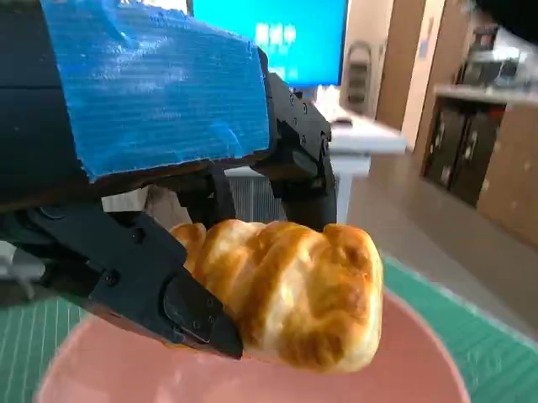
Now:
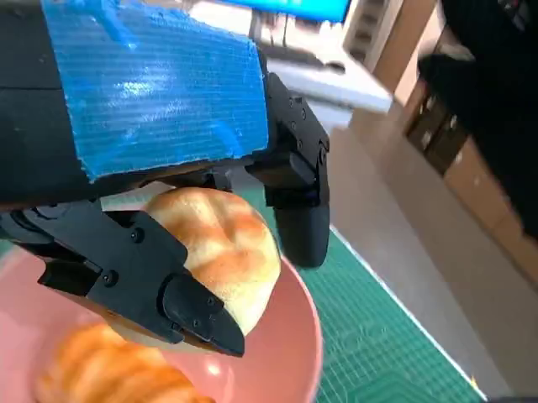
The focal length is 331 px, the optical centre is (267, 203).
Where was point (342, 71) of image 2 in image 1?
[349, 125]
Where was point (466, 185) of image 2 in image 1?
[502, 210]
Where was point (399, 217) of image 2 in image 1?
[443, 257]
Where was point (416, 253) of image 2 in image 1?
[474, 291]
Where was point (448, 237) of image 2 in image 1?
[503, 267]
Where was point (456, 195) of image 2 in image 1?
[495, 223]
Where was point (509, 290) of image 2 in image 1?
out of view
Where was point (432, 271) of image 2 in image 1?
[499, 308]
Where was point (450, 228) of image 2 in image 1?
[502, 258]
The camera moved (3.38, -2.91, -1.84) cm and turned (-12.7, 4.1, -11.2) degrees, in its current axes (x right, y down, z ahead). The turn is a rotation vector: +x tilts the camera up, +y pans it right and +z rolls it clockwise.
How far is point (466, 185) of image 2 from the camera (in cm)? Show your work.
Match in image 1: (502, 210)
Lens distortion: small
Without the rotation = (502, 210) rotated by (12.7, -4.1, 11.2) degrees = (471, 180)
Disparity in x = 471 - 466 = 5 px, too small to triangulate
Depth by eye ~ 253.1 cm
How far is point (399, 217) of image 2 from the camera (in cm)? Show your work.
Match in image 1: (443, 257)
Lens distortion: small
Without the rotation = (443, 257) rotated by (12.7, -4.1, 11.2) degrees = (404, 212)
Disparity in x = 404 - 399 = 5 px, too small to triangulate
Depth by eye ~ 214.0 cm
